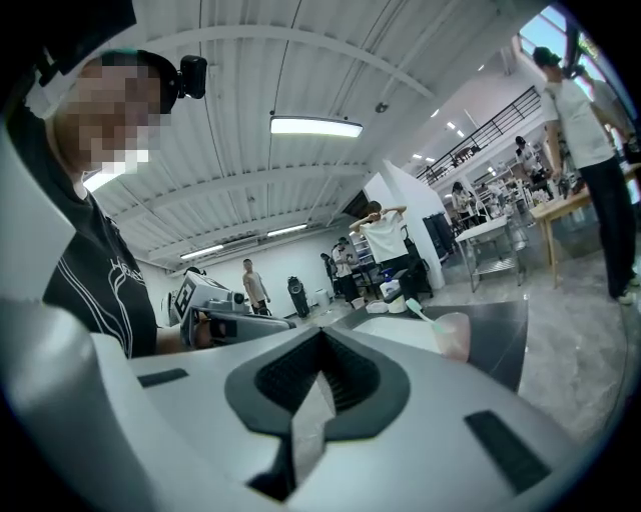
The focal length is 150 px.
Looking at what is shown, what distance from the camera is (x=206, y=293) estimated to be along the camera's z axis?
18.3 cm

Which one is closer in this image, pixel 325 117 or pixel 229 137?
pixel 229 137

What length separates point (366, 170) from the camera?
110.85 inches

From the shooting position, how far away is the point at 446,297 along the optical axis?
174.7 cm

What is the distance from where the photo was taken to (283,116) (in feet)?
3.754

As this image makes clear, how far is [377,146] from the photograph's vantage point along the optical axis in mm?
2368

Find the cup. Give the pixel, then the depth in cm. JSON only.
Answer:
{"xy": [451, 335], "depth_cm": 20.2}

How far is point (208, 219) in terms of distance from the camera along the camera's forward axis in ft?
8.626

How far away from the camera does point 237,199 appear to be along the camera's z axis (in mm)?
2497

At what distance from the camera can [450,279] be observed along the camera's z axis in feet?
6.716

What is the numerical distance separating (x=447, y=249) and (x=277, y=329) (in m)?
3.571

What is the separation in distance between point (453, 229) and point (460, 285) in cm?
186.1

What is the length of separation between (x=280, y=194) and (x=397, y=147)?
2.366 meters

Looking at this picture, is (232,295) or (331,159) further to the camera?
(331,159)

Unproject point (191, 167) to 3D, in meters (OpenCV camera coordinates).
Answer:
(-1.628, -1.087, 1.406)

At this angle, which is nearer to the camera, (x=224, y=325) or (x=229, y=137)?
(x=224, y=325)

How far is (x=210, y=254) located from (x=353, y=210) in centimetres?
461.4

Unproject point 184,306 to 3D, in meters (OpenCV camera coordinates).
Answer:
(-0.190, 0.075, 0.162)
